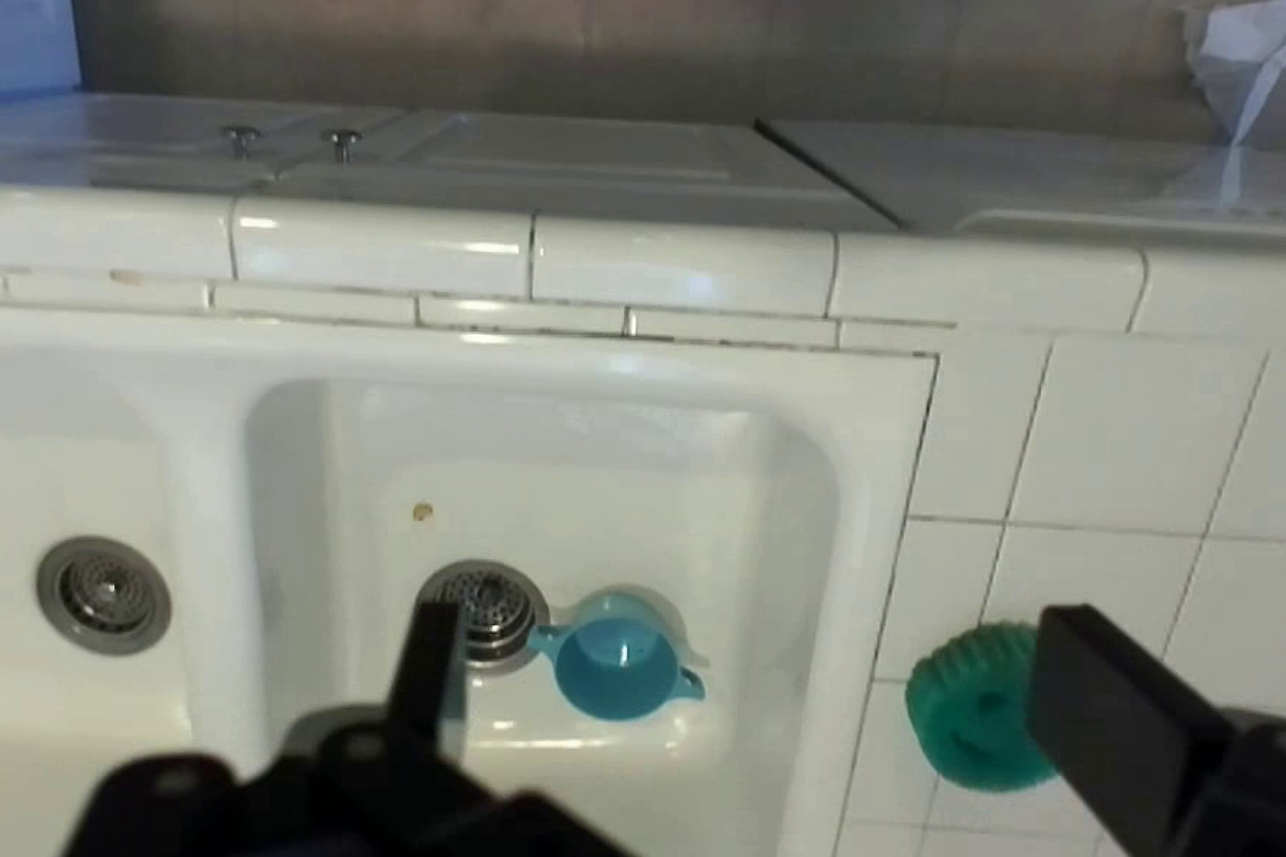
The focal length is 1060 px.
**Question:** How wide is the blue cup where the fingers would close on it?
**Answer:** 9.5 centimeters

**Question:** Checking: how far is the blue cup from my camera right now?
**Answer:** 84.5 centimeters

